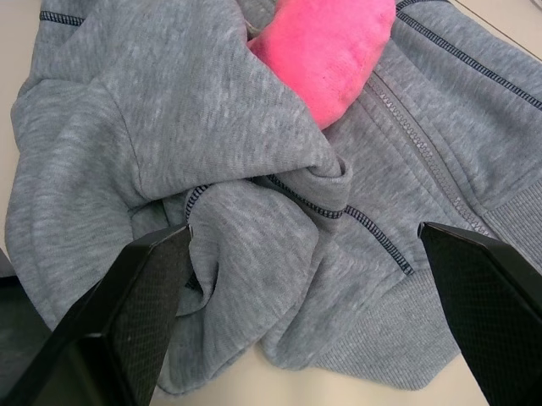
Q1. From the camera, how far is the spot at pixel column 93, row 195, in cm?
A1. ~14.3 cm

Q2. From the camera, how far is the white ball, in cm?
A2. I don't see the white ball anywhere in the frame.

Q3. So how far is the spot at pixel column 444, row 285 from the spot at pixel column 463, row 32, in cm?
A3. ~19.7 cm

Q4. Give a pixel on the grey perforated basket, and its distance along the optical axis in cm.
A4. There isn't a grey perforated basket in this view.

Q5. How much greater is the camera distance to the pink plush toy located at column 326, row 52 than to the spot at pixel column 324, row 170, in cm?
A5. ~3.1 cm

